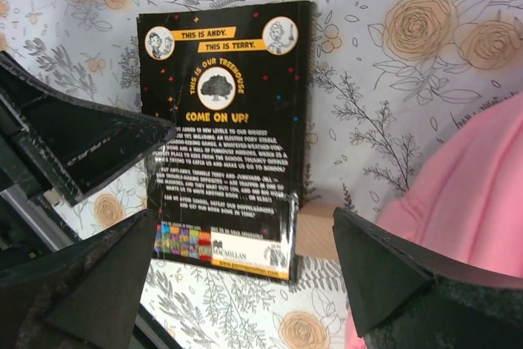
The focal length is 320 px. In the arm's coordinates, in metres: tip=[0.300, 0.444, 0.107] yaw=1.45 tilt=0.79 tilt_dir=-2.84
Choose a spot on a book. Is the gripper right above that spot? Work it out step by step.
Book: pixel (225, 56)
Where the gripper would land: (291, 182)
Gap right in the picture ≈ -0.048 m
Gap up in the picture ≈ 0.088 m
Picture right, in the arm's axes = (cos(yaw), sin(yaw)) = (cos(1.45), sin(1.45)) = (0.121, 0.993)
Picture up, in the arm's axes = (-sin(yaw), cos(yaw)) = (-0.993, 0.121)
Move = gap right × picture right + gap up × picture up = -0.048 × (0.121, 0.993) + 0.088 × (-0.993, 0.121) = (-0.093, -0.037) m
Target = tip + move = (0.300, 0.444) + (-0.093, -0.037) = (0.207, 0.407) m
Distance to move = √((-0.093)² + (-0.037)²) = 0.100 m
Lined up (within 0.02 m)? 0.100 ≥ 0.02, so no
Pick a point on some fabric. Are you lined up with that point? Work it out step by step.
Fabric: pixel (474, 212)
Where the gripper would land: (291, 182)
Gap right in the picture ≈ 0.094 m
Gap up in the picture ≈ 0.005 m (as if seen from straight overhead; perspective puts the point's pixel below the landing spot)
Picture right, in the arm's axes = (cos(yaw), sin(yaw)) = (cos(1.45), sin(1.45)) = (0.121, 0.993)
Picture up, in the arm's axes = (-sin(yaw), cos(yaw)) = (-0.993, 0.121)
Move = gap right × picture right + gap up × picture up = 0.094 × (0.121, 0.993) + 0.005 × (-0.993, 0.121) = (0.006, 0.094) m
Target = tip + move = (0.300, 0.444) + (0.006, 0.094) = (0.306, 0.538) m
Distance to move = √(0.006² + 0.094²) = 0.094 m
Lined up (within 0.02 m)? 0.094 ≥ 0.02, so no
